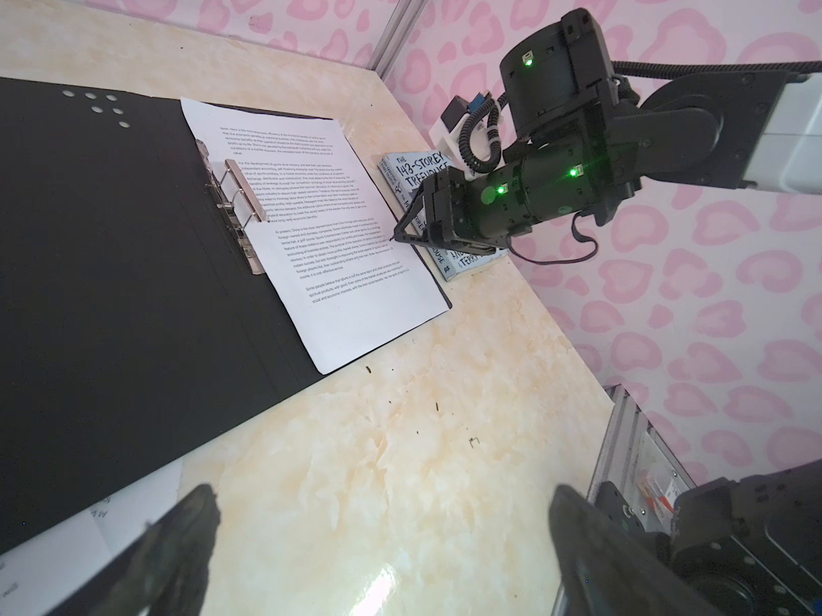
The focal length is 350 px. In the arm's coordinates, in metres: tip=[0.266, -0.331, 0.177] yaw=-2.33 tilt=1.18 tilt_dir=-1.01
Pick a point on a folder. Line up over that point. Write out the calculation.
Folder: pixel (100, 339)
Going straight down, the gripper lands at: (229, 552)
Error right in the picture ≈ -0.106 m
Error up in the picture ≈ 0.103 m
Picture right, in the arm's axes = (cos(yaw), sin(yaw)) = (cos(-2.33), sin(-2.33)) = (-0.688, -0.725)
Picture up, in the arm's axes = (-sin(yaw), cos(yaw)) = (0.725, -0.688)
Move = error right * picture right + error up * picture up = -0.106 * (-0.688, -0.725) + 0.103 * (0.725, -0.688) = (0.148, 0.006) m
Target = tip + move = (0.266, -0.331) + (0.148, 0.006) = (0.414, -0.325) m
Length of the move = sqrt(0.148^2 + 0.006^2) = 0.148 m
Lined up before the move (within 0.02 m)? 0.148 >= 0.02, so no
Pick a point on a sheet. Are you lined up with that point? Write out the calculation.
Sheet: pixel (353, 283)
Going straight down, the gripper lands at: (229, 552)
Error right in the picture ≈ 0.069 m
Error up in the picture ≈ 0.222 m
Picture right, in the arm's axes = (cos(yaw), sin(yaw)) = (cos(-2.33), sin(-2.33)) = (-0.688, -0.725)
Picture up, in the arm's axes = (-sin(yaw), cos(yaw)) = (0.725, -0.688)
Move = error right * picture right + error up * picture up = 0.069 * (-0.688, -0.725) + 0.222 * (0.725, -0.688) = (0.113, -0.203) m
Target = tip + move = (0.266, -0.331) + (0.113, -0.203) = (0.379, -0.534) m
Length of the move = sqrt(0.113^2 + (-0.203)^2) = 0.232 m
Lined up (within 0.02 m)? 0.232 >= 0.02, so no
